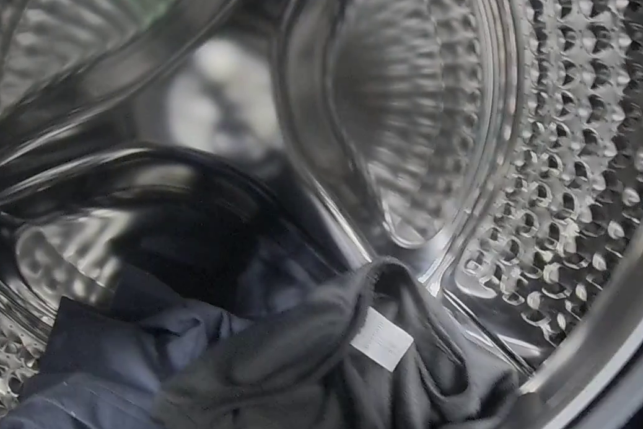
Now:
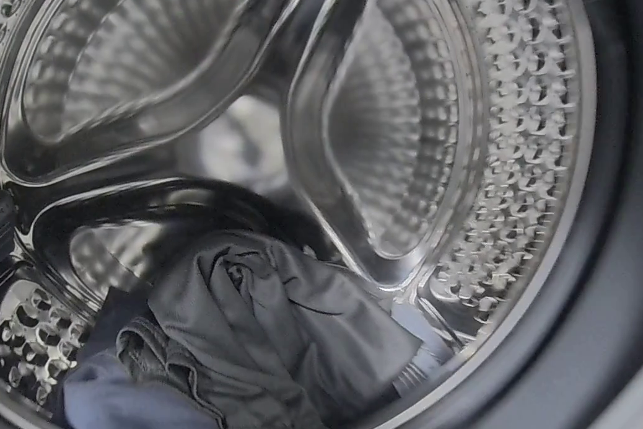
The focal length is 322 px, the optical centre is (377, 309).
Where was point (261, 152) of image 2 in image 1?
[248, 121]
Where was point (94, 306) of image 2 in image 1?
[50, 322]
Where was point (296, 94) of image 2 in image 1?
[290, 40]
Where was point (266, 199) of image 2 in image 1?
[256, 179]
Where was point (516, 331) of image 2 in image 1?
out of view
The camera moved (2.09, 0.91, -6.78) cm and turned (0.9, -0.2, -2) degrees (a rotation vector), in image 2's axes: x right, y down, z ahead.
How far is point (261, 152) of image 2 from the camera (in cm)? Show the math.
Match in image 1: (248, 121)
Lens distortion: too large to triangulate
Depth by eye ≈ 26.6 cm
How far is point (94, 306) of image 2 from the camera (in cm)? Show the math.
Match in image 1: (50, 322)
Lens distortion: too large to triangulate
Depth by eye ≈ 28.0 cm
